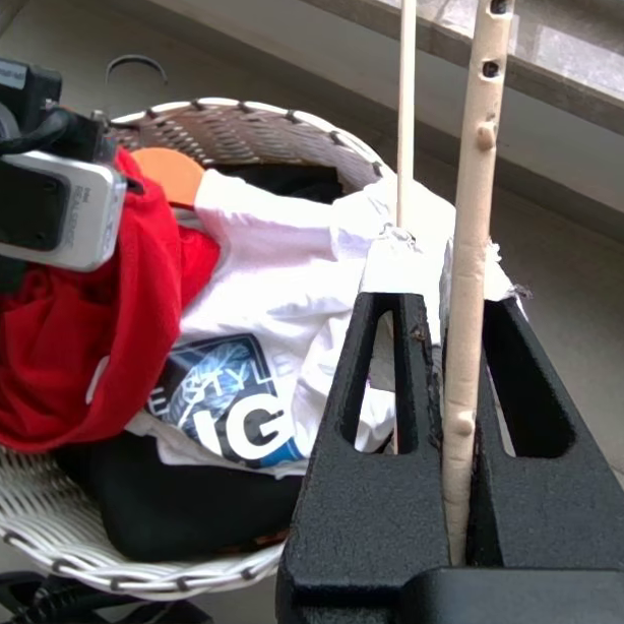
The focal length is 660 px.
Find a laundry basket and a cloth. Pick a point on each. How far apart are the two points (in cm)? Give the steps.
Laundry basket: pixel (20, 495), depth ≈ 47.1 cm
Cloth: pixel (183, 512), depth ≈ 43.3 cm
Offset in the image plane ≈ 12.9 cm
Depth offset = 47.1 - 43.3 = 3.8 cm
Straight-line distance = √(offset in the image plane² + depth offset²) = √(12.9² + 3.8²) = 13.4 cm
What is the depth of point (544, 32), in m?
0.547
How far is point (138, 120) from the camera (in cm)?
51.3
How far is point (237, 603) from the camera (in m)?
0.698
